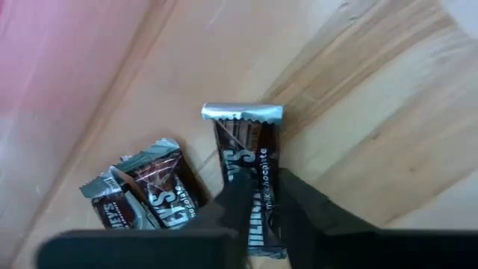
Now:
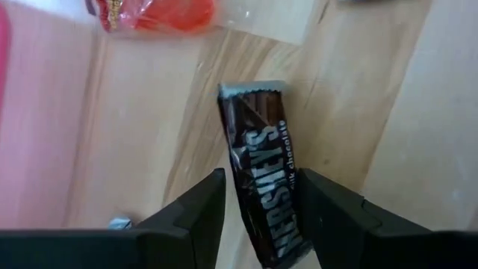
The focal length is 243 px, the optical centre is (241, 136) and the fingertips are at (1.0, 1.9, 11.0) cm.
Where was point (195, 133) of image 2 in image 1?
[295, 87]
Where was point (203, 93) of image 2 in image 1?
[328, 47]
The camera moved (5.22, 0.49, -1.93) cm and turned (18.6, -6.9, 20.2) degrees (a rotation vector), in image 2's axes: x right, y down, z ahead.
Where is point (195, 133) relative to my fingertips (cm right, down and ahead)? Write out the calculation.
In image 1: (295, 87)
Lens distortion: small
Corrected for the turn = (295, 87) rotated by (-18.6, 6.9, -20.2) degrees = (318, 144)
Disparity in x = 318 - 195 = 123 px
Pixels from centre = 318 - 241 = 77 px
Depth = (focal length * move right - pixels from centre * move ahead) / disparity = (243 * 5.22 - 77 * (-1.93)) / 123 = (1268.46 - (-148.61)) / 123 = 1417.07 / 123 = 11.5 cm
Right of the camera = (x - centre x) * depth / focal length = (195 - 241) * 11.5 / 243 = -2.2 cm
Down from the camera = (y - centre y) * depth / focal length = (133 - 136) * 11.5 / 243 = -0.1 cm
Offset = (right, down, depth) - fingertips = (-2.2, -0.1, 11.5) - (1.0, 1.9, 11.0) = (-3.2, -2.0, 0.5) cm
Is that point where the fingertips would close? maybe
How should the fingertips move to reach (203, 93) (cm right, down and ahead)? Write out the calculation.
In image 1: (328, 47)
Lens distortion: small
Corrected for the turn = (328, 47) rotated by (-18.6, 6.9, -20.2) degrees = (332, 98)
Disparity in x = 332 - 203 = 129 px
Pixels from centre = 332 - 241 = 91 px
Depth = (focal length * move right - pixels from centre * move ahead) / disparity = (243 * 5.22 - 91 * (-1.93)) / 129 = (1268.46 - (-175.63)) / 129 = 1444.09 / 129 = 11.2 cm
Right of the camera = (x - centre x) * depth / focal length = (203 - 241) * 11.2 / 243 = -1.8 cm
Down from the camera = (y - centre y) * depth / focal length = (93 - 136) * 11.2 / 243 = -2.0 cm
Offset = (right, down, depth) - fingertips = (-1.8, -2.0, 11.2) - (1.0, 1.9, 11.0) = (-2.8, -3.9, 0.2) cm
Is that point where the fingertips would close? no
